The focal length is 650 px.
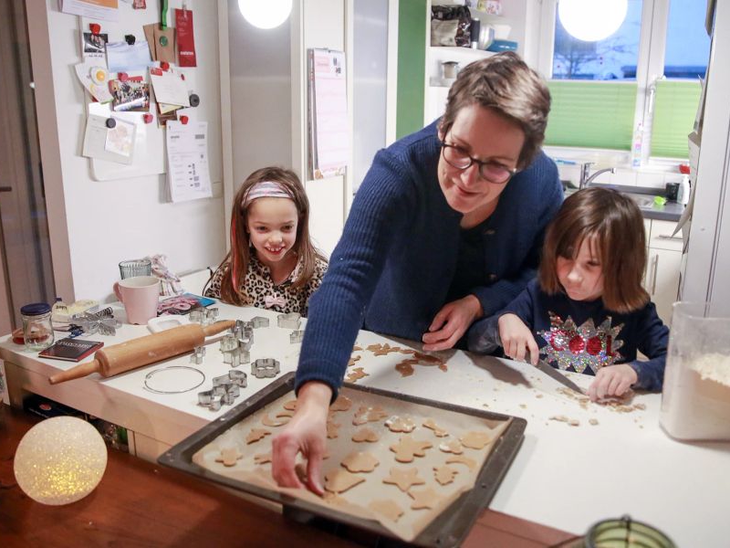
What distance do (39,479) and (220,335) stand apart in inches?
20.2

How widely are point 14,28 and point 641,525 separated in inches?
96.4

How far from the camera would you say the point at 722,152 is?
4.01 feet

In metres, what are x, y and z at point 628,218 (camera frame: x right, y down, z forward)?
(0.54, -0.11, 1.32)

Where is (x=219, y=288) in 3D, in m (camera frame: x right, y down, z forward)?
(-0.40, 0.04, 1.82)

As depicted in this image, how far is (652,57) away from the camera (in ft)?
11.7

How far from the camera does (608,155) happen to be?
3.73m

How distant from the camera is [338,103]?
254 cm

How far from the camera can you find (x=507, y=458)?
91 cm

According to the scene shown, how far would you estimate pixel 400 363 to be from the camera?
128 cm

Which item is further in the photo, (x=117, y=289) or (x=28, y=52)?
(x=28, y=52)

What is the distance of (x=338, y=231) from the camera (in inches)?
109

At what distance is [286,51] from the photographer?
2370 millimetres

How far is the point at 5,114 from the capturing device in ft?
7.68

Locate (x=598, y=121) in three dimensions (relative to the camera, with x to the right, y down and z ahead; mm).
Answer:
(1386, -903, 3820)

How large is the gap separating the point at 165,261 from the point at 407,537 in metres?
1.76

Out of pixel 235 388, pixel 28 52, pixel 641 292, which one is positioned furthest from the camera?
pixel 28 52

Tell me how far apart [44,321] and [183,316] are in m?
0.30

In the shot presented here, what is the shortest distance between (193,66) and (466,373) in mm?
1678

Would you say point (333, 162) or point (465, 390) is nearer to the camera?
point (465, 390)

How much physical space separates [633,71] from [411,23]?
4.70 feet

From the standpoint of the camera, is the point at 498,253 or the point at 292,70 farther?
the point at 292,70

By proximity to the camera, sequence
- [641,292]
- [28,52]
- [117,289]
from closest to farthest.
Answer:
[641,292], [117,289], [28,52]
